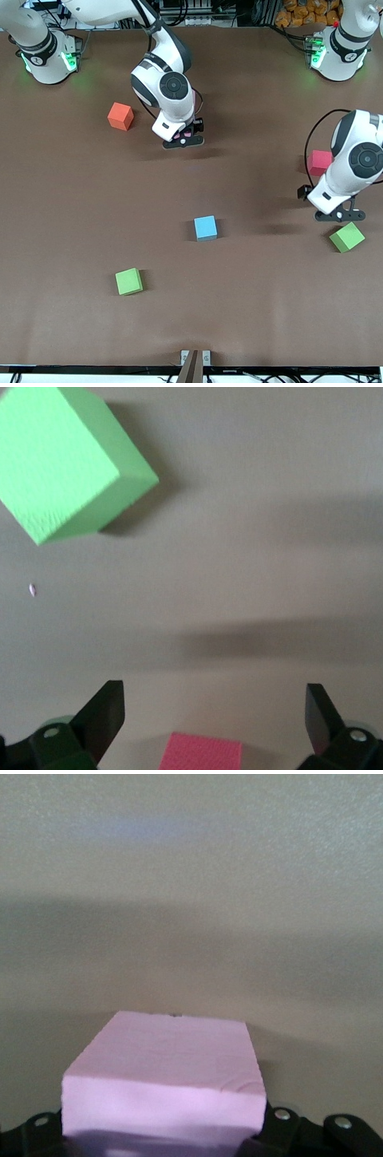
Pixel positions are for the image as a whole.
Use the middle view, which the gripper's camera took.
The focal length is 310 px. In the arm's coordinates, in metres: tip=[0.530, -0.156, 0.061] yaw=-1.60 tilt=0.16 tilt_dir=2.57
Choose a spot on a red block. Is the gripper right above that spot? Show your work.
Red block: at (200, 752)
Where the gripper would land: (228, 643)
Offset right in the image ≈ -0.023 m
Offset up in the image ≈ -0.088 m
Image right, in the arm's axes = (cos(yaw), sin(yaw)) = (cos(-1.60), sin(-1.60)) = (-0.029, -1.000)
Image up, in the arm's axes = (-sin(yaw), cos(yaw)) = (1.000, -0.029)
Move = offset right · image right + offset up · image up = -0.023 · (-0.029, -1.000) + (-0.088) · (1.000, -0.029) = (-0.087, 0.026) m
Target = tip + move = (0.530, -0.156) + (-0.087, 0.026) = (0.443, -0.130) m
Distance to move = √((-0.087)² + 0.026²) = 0.091 m
Lined up (within 0.02 m)? 0.091 ≥ 0.02, so no
